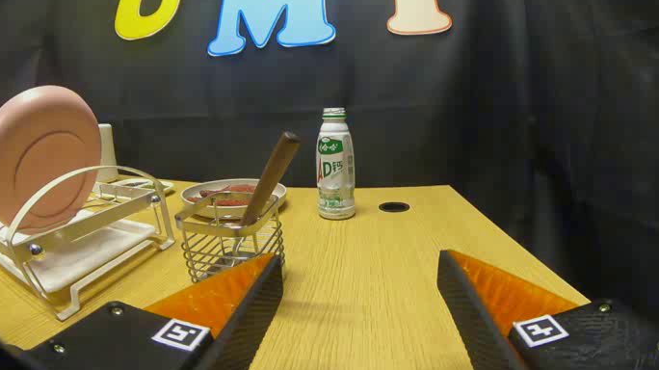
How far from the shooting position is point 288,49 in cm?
68.0

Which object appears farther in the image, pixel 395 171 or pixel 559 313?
pixel 395 171

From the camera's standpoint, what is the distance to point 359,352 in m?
0.18

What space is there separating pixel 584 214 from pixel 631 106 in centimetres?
25.2

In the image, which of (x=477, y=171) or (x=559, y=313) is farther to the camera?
(x=477, y=171)

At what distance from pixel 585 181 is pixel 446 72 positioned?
1.363 feet

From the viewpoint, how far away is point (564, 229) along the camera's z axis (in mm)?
516

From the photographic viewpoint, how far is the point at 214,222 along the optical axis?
0.47m

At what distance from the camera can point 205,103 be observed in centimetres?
73.8

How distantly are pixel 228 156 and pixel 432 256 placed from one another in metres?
0.59

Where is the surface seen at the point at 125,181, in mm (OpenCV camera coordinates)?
(-520, 16, 688)

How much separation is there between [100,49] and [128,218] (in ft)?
2.41

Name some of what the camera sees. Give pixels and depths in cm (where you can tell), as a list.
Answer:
- pink plate (39, 155)
- wooden table (364, 351): 17.7 cm
- white bottle (335, 164): 47.9 cm
- wire basket (231, 243)
- shallow dish (234, 194)
- spoon (270, 171)

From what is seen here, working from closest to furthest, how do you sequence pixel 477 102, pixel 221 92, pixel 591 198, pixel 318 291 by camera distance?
1. pixel 318 291
2. pixel 591 198
3. pixel 477 102
4. pixel 221 92

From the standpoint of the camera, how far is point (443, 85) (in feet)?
2.13

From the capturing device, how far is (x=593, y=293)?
1.340 ft

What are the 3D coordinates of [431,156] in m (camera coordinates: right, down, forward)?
(0.233, -0.071, 0.698)

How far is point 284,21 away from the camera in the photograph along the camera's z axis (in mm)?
655
